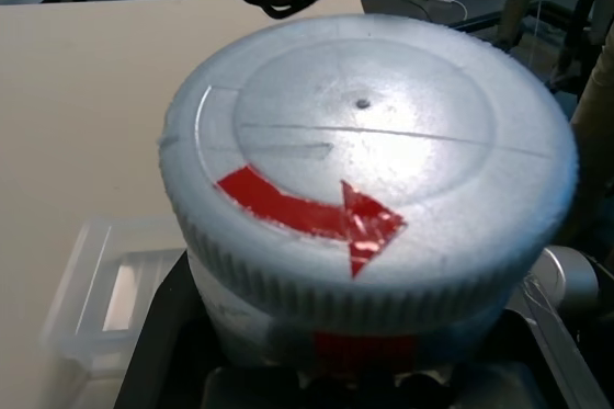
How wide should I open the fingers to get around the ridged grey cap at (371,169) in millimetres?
~62mm
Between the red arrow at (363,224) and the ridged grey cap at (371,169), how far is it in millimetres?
~9mm
